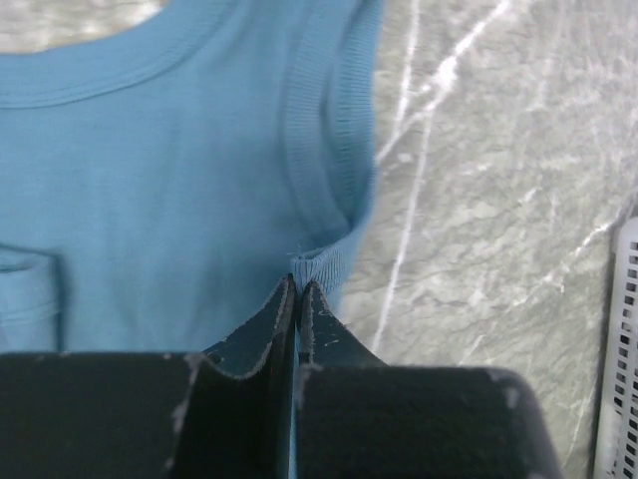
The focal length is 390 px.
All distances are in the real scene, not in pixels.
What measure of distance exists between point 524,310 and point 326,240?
0.564ft

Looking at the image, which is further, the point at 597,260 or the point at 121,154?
the point at 597,260

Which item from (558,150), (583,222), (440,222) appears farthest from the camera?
(583,222)

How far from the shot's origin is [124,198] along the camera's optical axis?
161mm

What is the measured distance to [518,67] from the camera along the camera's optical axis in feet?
0.794

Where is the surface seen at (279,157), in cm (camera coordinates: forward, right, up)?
(18.3, -1.8, 4.0)

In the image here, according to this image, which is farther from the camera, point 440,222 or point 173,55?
point 440,222

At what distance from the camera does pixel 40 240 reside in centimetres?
15.1

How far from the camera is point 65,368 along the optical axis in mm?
33

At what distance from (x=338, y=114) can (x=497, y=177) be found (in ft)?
0.400

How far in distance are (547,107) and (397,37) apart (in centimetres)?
12.6

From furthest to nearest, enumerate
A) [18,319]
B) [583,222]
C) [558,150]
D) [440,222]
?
[583,222] → [558,150] → [440,222] → [18,319]

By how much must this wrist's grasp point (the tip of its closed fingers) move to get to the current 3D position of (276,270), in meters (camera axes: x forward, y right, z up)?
(0.040, -0.014, 0.004)

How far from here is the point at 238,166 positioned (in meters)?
0.177

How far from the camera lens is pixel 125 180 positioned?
16.1 centimetres

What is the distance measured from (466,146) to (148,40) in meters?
0.177

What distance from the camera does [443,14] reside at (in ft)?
0.701

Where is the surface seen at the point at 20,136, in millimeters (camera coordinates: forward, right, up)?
(144, -111, 40)

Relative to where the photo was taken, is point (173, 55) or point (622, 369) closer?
point (173, 55)

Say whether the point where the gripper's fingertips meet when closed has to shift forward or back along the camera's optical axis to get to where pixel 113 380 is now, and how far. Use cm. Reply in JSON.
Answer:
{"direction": "back", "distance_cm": 11.7}

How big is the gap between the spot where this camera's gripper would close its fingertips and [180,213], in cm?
6.6

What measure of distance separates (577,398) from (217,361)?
0.358 meters

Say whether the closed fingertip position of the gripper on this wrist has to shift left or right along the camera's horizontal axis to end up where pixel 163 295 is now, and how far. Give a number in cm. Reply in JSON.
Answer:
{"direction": "left", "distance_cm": 6.3}

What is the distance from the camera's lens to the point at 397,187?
21.7 centimetres

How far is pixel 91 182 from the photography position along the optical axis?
0.156 metres

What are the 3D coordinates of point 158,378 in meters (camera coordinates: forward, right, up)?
(0.033, -0.013, -0.011)

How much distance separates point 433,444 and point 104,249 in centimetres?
16.5
